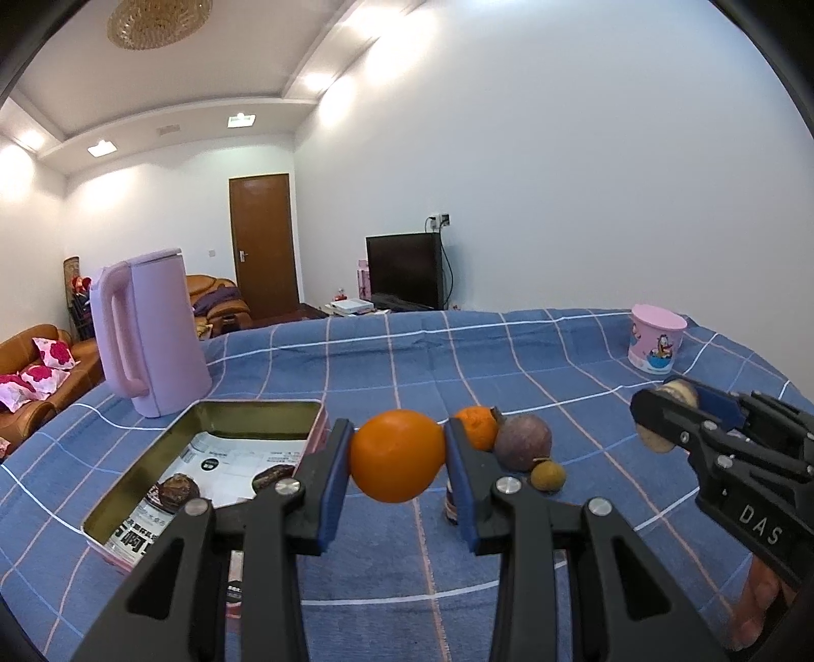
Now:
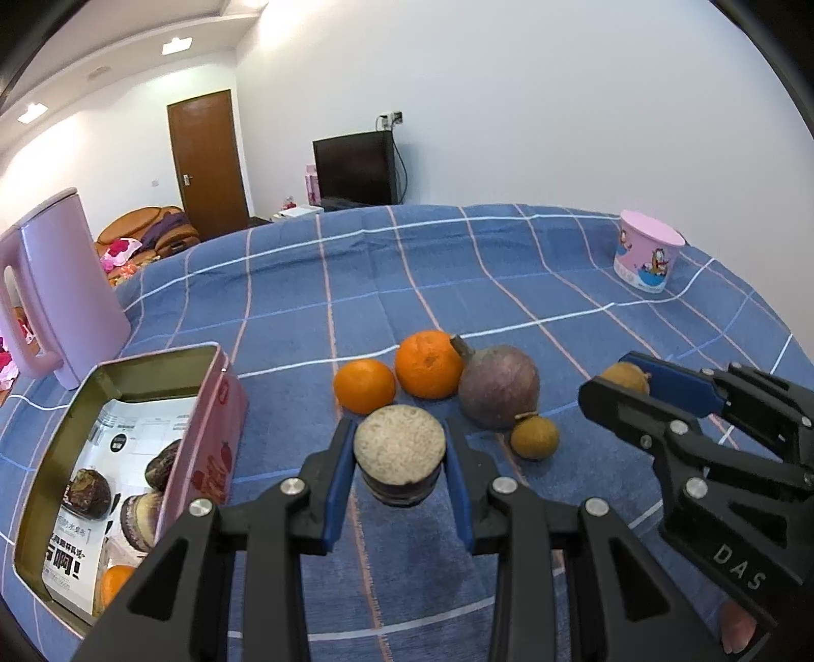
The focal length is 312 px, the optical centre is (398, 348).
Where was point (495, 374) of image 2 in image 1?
[519, 429]
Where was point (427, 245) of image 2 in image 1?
[473, 345]
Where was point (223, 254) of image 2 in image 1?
[305, 336]
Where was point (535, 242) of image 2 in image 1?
[560, 340]
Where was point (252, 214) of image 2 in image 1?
[302, 300]
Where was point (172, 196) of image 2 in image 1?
[227, 269]
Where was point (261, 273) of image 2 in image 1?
[337, 357]
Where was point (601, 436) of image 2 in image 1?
[599, 478]
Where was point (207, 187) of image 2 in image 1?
[261, 266]
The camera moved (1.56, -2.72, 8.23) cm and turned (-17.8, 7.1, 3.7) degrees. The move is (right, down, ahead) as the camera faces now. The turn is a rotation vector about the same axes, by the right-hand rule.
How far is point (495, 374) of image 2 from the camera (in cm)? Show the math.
Same point in image 1: (519, 429)
Lens distortion: too large to triangulate
Estimated depth ≈ 15.5 cm
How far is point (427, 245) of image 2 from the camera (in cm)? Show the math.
Same point in image 1: (473, 345)
Lens distortion: small
Corrected for the turn = (473, 345) rotated by (17.8, -7.1, -3.7) degrees = (432, 242)
Parallax in x = 432 - 427 = 5 px, too small to triangulate
Estimated depth ≈ 34.6 cm
